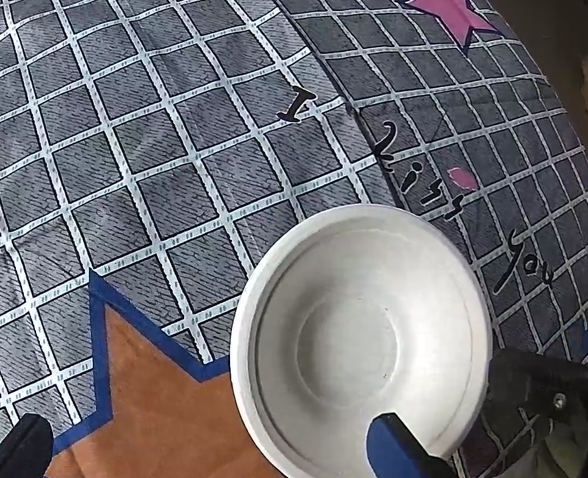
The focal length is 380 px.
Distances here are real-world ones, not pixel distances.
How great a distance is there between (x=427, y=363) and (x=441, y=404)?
2.5cm

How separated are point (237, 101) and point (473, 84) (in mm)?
206

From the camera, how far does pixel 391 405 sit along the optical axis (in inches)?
7.70

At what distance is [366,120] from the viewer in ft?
0.806

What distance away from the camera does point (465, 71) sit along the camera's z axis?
0.282m

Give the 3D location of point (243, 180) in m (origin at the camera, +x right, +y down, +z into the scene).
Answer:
(-0.029, -0.035, 0.219)

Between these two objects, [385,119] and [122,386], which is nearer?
[122,386]

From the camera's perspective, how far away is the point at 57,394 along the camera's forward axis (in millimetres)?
169

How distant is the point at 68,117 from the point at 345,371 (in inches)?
9.08

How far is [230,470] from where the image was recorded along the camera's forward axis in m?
0.183

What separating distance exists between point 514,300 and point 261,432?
0.214m

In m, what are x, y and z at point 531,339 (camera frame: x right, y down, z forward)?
(0.195, 0.067, 0.251)

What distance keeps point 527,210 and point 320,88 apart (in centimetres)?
19.0

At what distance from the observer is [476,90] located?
0.280 meters

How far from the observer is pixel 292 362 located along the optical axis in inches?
7.48

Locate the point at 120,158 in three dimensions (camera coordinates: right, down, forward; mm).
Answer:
(-101, -51, 206)

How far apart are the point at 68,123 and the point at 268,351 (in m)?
0.186

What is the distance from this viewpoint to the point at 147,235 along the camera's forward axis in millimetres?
200

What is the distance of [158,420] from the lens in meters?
0.181

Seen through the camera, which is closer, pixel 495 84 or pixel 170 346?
pixel 170 346
